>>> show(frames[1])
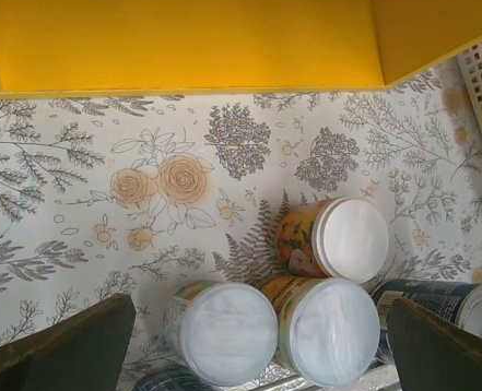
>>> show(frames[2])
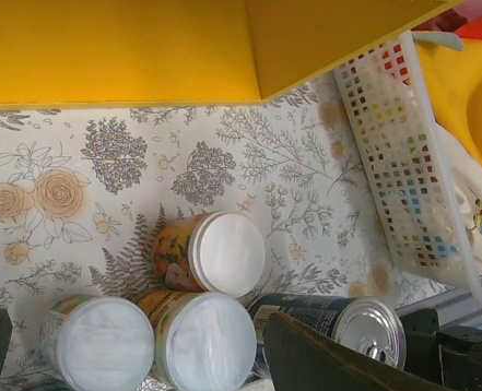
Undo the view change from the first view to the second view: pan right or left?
left
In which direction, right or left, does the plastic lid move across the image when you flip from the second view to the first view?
right
